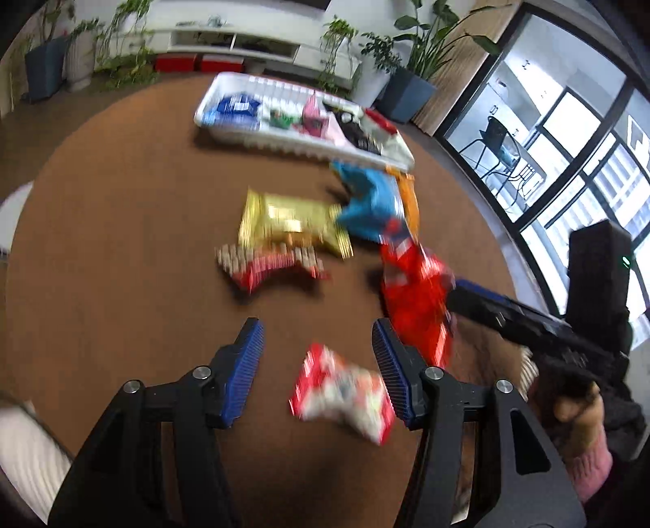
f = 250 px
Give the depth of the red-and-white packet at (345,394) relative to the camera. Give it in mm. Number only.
153
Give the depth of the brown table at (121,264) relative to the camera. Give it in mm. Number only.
141
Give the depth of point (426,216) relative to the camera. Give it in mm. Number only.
325
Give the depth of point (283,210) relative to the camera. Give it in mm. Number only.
210
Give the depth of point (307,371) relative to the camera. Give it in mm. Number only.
153
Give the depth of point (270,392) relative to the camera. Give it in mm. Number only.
137
